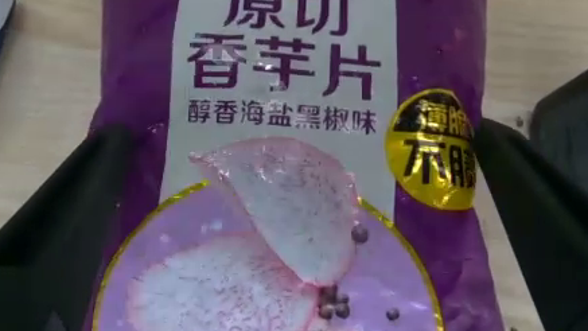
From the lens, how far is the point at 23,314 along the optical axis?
0.067m

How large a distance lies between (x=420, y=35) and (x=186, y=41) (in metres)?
0.063

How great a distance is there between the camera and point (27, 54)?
22.0 cm

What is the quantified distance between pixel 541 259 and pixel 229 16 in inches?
3.76

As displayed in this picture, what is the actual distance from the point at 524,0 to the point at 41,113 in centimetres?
25.9

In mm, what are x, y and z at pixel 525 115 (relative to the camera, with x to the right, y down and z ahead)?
(115, -25, 225)

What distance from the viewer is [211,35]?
118 millimetres

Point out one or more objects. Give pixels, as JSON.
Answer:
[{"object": "chip bag", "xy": [276, 74]}]

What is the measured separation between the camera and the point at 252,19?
0.391 feet

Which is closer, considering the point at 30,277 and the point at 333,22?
the point at 30,277

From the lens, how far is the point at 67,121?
212 mm

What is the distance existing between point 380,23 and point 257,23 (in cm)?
3.3

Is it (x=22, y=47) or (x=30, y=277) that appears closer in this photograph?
(x=30, y=277)

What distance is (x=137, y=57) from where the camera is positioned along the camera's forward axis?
0.387 feet

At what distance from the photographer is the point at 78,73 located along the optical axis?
21.9 centimetres

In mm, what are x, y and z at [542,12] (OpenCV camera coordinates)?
(133, -82, 242)

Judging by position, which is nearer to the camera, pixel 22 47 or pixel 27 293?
pixel 27 293

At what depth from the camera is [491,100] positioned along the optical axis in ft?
0.745
